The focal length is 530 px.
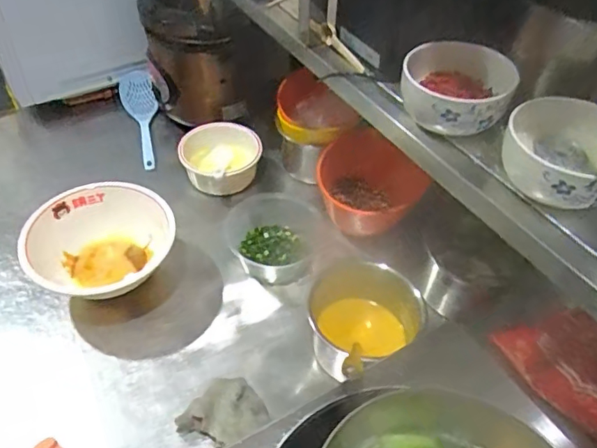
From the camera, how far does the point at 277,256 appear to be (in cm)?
76.9

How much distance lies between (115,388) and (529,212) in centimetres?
50.5

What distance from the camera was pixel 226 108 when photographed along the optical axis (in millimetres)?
957

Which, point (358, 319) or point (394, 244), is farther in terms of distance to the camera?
point (394, 244)

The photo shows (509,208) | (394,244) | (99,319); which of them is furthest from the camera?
(394,244)

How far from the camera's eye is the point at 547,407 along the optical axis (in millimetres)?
648

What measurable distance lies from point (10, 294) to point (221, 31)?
1.655 feet

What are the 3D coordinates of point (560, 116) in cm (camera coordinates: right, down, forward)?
(24.4, -10.1, 51.3)

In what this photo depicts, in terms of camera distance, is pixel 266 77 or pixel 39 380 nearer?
pixel 39 380

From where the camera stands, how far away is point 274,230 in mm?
806

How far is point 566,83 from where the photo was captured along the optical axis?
1.797 feet

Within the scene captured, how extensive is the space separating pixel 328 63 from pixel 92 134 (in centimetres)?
53.3

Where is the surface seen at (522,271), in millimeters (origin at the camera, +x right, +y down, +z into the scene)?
(303, 65, 736)

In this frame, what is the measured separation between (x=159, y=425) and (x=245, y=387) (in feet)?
0.369

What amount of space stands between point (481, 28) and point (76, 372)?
66.3 cm

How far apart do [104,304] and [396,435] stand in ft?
1.430

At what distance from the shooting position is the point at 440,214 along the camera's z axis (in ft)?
2.524

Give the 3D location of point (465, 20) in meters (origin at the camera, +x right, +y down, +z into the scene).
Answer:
(0.205, -0.250, 0.674)

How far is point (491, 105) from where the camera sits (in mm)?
496

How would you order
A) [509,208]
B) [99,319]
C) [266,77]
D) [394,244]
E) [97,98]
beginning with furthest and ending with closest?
[97,98], [266,77], [394,244], [99,319], [509,208]

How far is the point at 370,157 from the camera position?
0.825 meters

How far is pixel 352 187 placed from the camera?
832 millimetres

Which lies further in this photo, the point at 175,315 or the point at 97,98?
the point at 97,98
